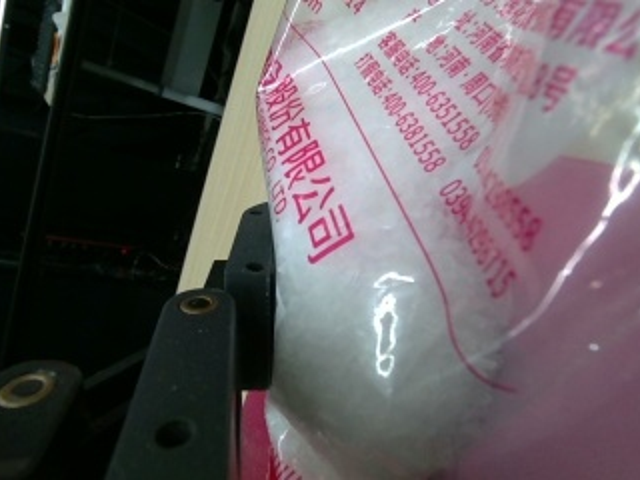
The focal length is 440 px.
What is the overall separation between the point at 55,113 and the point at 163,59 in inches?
26.26

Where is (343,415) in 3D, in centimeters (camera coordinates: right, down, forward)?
(0.3, 2.2, 5.3)

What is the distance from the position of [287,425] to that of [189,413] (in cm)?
2.5

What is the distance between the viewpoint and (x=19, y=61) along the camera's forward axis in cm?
139.2

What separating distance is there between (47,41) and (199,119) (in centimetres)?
51.0

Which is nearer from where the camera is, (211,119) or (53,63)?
(53,63)

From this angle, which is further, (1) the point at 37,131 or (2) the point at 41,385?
(1) the point at 37,131

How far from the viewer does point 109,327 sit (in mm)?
1513

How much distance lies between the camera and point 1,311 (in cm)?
143.5

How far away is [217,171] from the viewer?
0.481m

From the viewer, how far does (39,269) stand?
1058mm

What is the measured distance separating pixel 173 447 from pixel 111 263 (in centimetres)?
167.2

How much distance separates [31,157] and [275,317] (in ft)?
5.953

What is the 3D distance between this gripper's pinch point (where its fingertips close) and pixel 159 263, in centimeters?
163.9

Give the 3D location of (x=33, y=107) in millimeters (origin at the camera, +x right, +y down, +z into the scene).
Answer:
(-984, -456, 1454)

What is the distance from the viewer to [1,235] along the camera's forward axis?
62.13 inches

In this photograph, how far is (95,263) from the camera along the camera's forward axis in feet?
5.061

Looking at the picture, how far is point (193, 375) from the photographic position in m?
0.047

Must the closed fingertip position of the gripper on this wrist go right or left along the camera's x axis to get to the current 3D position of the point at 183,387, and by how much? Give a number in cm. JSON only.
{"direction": "left", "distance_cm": 2.1}

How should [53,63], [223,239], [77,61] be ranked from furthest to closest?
1. [53,63]
2. [77,61]
3. [223,239]

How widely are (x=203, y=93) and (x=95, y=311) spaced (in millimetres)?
877

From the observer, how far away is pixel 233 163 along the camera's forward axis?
1.476ft

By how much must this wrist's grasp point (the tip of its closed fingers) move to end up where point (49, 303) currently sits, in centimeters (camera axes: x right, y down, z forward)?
(-90.1, 20.0, 128.8)

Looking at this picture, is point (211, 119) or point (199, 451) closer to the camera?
point (199, 451)

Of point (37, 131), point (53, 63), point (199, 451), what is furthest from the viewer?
point (37, 131)

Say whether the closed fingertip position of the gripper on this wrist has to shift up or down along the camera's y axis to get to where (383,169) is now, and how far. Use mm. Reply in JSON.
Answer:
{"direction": "up", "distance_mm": 17}

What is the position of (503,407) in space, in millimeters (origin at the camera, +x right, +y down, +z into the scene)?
(20, 18, 47)
